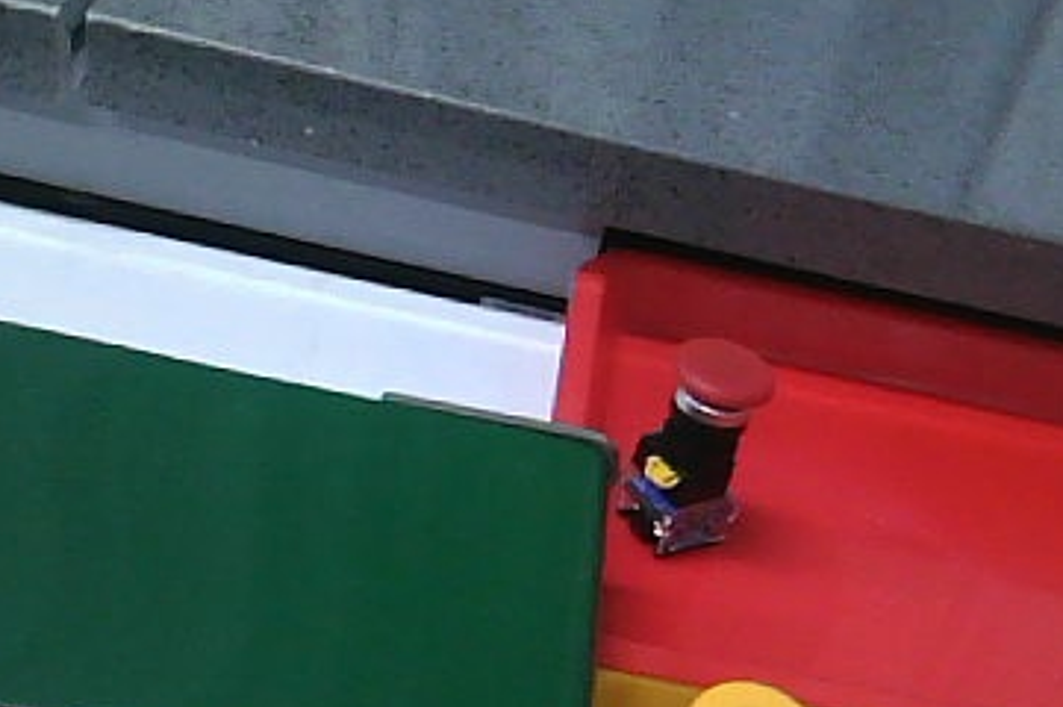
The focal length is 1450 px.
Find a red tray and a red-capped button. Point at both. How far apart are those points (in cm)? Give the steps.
Red tray: pixel (1005, 540), depth ≈ 58.8 cm
Red-capped button: pixel (722, 372), depth ≈ 50.5 cm
Offset in the image plane ≈ 13.6 cm
Depth offset = 58.8 - 50.5 = 8.3 cm
Straight-line distance = √(offset in the image plane² + depth offset²) = √(13.6² + 8.3²) = 15.9 cm
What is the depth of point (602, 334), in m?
0.609
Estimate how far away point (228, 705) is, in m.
0.363
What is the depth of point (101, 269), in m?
0.612
